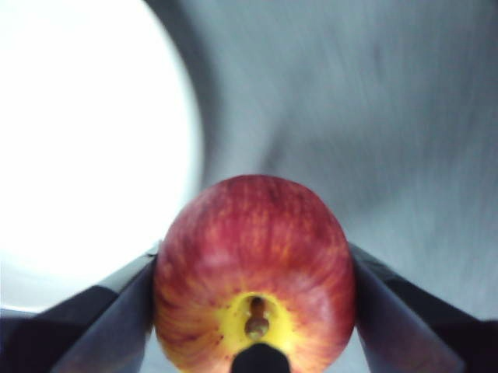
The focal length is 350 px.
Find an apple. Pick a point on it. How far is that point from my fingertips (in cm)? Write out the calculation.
Where the fingertips would meet: at (254, 252), depth ≈ 13.4 cm
Apple: at (254, 262), depth ≈ 9.4 cm
Forward = object depth - fingertip depth = 9.4 - 13.4 = -4.0 cm
Right of the fingertips ≈ 0.0 cm
Down from the fingertips ≈ -0.5 cm
Total distance = sqrt(forward^2 + right^2 + down^2) = sqrt((-4.0)^2 + 0.0^2 + (-0.5)^2) = 4.0 cm
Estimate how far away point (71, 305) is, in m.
0.085
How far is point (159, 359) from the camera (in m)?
0.231
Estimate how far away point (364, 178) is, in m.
0.201
